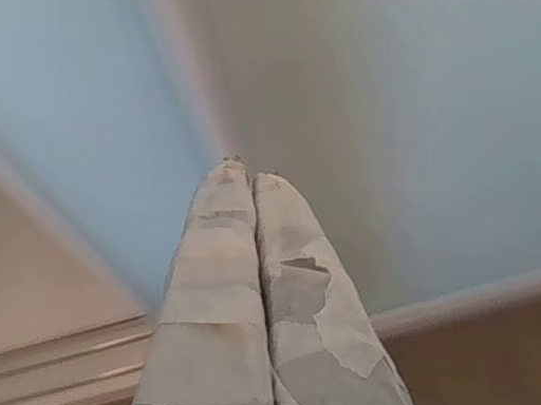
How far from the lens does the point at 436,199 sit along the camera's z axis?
63.5cm

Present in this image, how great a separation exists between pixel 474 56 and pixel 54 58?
0.260 m

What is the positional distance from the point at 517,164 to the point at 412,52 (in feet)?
0.736

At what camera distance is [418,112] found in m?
0.493

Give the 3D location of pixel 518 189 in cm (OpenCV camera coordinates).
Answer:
(22.5, -1.2, 66.0)

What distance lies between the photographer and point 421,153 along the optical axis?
0.548 m

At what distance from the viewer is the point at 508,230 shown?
2.479ft

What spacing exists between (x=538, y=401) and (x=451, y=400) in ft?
0.363

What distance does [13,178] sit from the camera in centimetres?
46.6

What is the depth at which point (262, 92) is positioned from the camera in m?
0.432

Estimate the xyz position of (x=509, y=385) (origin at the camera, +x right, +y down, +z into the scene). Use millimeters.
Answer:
(321, 250, 961)

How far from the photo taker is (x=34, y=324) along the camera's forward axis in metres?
0.970

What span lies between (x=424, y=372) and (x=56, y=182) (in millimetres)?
661

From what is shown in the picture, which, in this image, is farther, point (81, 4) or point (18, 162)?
point (18, 162)

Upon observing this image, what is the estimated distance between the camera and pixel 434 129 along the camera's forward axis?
1.705 feet

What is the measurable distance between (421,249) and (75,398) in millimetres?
520

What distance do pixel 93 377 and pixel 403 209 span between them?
0.530m

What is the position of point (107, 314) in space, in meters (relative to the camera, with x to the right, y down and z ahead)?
(-0.240, 0.164, 0.966)

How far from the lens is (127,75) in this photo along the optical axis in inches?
15.63

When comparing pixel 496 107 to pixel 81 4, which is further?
pixel 496 107
